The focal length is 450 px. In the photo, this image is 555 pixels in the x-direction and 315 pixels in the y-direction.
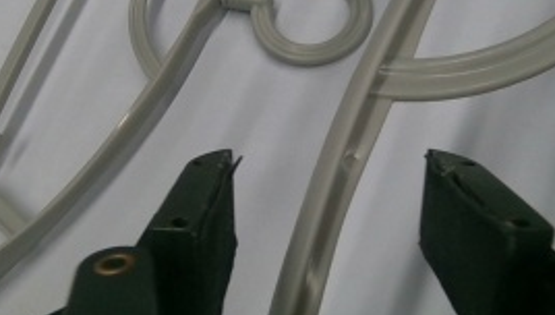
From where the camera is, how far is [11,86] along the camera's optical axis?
264mm

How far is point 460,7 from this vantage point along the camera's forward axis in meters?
0.229

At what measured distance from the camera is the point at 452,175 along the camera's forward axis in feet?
0.296

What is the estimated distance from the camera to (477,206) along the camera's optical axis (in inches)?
3.14

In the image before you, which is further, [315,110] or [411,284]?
[315,110]

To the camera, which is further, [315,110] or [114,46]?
[114,46]

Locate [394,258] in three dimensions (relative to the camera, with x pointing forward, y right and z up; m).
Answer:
(0.193, 0.050, -0.043)

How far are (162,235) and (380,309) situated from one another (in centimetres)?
13.8

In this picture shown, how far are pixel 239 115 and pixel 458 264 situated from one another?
6.37 inches

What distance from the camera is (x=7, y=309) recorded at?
217 mm

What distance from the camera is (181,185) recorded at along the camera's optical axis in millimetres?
90

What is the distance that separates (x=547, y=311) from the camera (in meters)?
0.070

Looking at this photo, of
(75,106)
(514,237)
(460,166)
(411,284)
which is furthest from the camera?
(75,106)

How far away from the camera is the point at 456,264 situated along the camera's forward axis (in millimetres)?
86

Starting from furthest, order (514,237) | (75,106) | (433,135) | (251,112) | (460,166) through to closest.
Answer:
1. (75,106)
2. (251,112)
3. (433,135)
4. (460,166)
5. (514,237)

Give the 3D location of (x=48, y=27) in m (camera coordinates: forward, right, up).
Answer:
(0.278, -0.141, 0.080)

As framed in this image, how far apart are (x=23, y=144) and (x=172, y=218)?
213 millimetres

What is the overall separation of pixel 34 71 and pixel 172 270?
241mm

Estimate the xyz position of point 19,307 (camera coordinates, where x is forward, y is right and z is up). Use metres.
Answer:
(0.216, -0.124, -0.072)

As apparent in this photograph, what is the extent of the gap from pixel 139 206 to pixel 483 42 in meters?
0.188

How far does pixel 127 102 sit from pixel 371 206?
0.142 m

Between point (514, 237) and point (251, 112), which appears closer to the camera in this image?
point (514, 237)

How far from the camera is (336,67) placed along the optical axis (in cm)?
23.0
